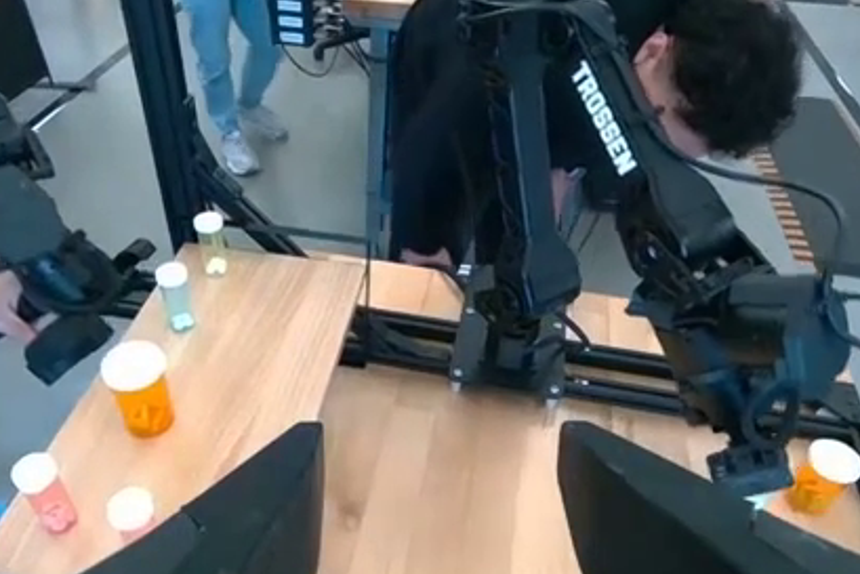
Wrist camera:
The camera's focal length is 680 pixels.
Prompt: Is the shelf bottles at <135, 383> at a distance of less than 20 cm from the tips of the gripper fingers? (Y/N)
Response: N

